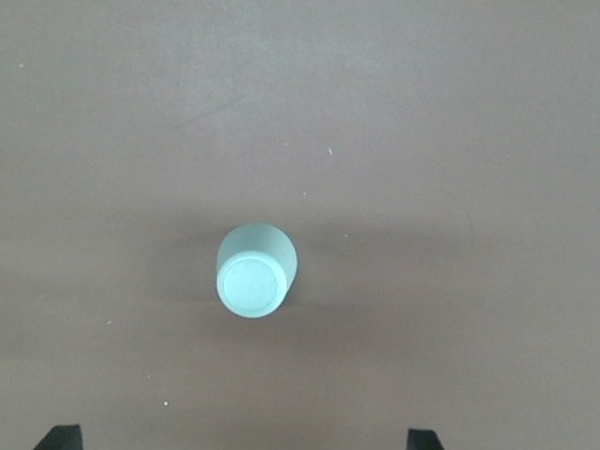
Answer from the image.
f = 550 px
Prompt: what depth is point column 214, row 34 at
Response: 48.6cm

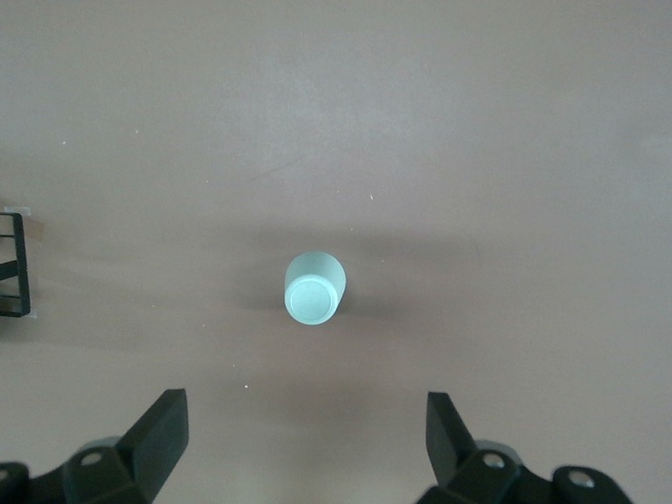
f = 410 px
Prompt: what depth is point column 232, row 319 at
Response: 52.3cm

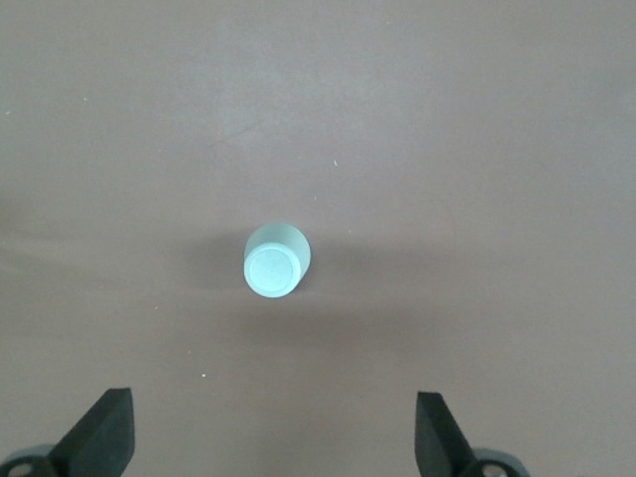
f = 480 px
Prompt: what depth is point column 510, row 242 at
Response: 55.9cm

